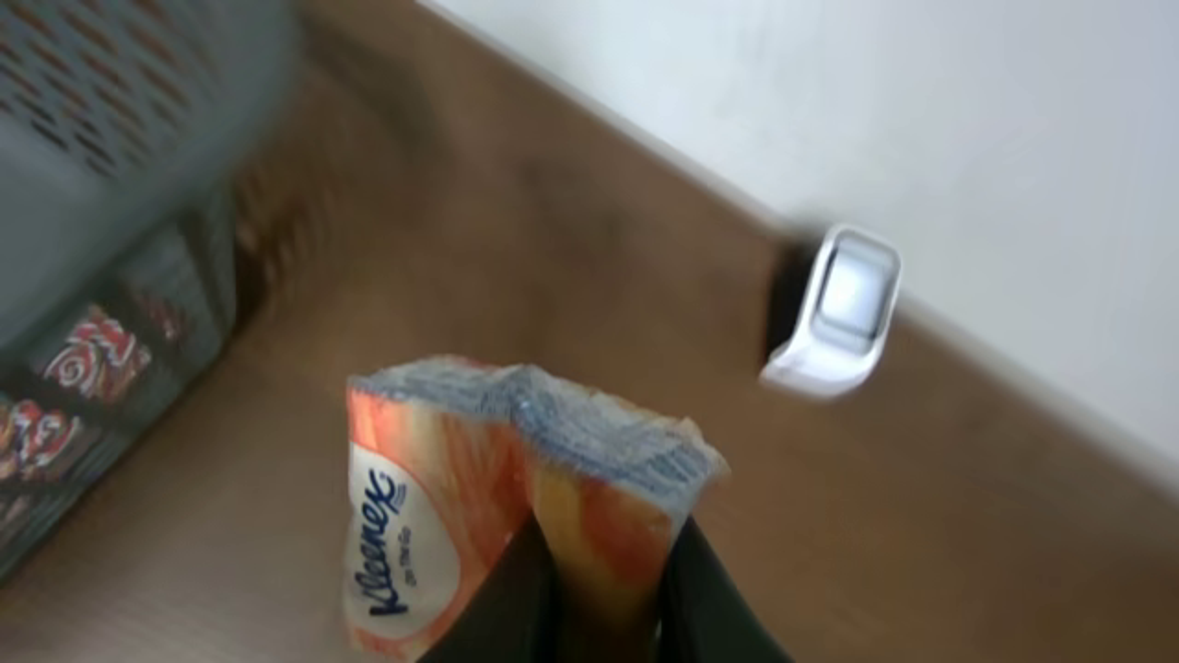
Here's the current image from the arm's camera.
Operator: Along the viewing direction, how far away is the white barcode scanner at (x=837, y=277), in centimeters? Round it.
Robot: 51 cm.
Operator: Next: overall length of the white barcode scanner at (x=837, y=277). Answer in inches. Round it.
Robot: 6 in.
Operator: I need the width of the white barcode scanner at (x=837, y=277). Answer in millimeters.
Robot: 109 mm.
